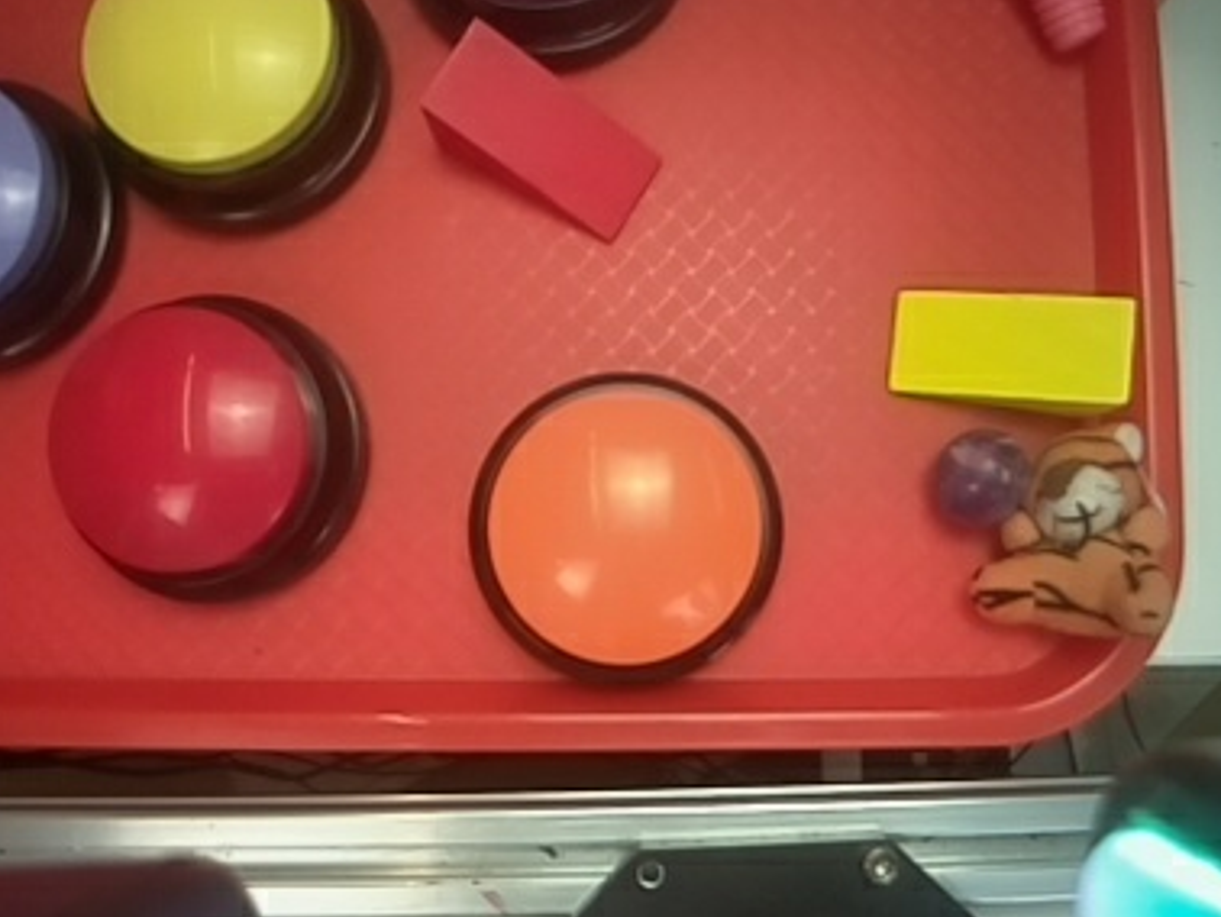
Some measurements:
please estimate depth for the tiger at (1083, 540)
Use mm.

289 mm

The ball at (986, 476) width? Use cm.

2.6 cm

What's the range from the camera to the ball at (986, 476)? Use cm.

29.3 cm

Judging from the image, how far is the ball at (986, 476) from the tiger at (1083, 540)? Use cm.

3.1 cm

